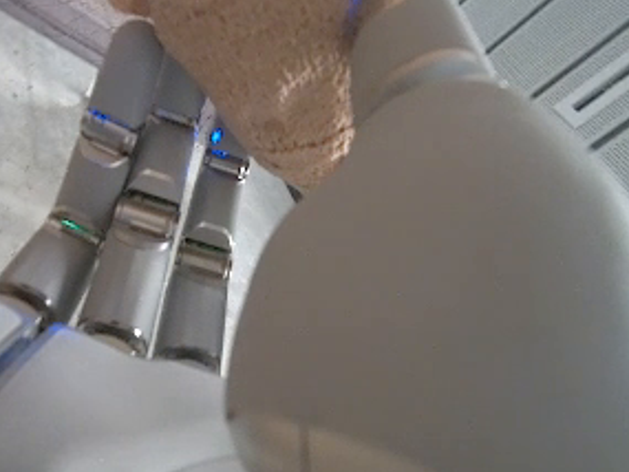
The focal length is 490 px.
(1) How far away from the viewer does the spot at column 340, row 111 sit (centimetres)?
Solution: 11.9 centimetres.
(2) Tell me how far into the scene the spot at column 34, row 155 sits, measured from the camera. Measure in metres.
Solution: 0.634 metres.
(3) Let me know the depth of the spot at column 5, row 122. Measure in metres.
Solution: 0.623 metres.
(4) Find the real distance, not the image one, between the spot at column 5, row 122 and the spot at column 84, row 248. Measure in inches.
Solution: 26.0 inches.
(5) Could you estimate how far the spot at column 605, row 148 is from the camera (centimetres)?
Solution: 132.7 centimetres.
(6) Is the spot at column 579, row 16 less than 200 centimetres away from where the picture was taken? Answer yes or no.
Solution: Yes.
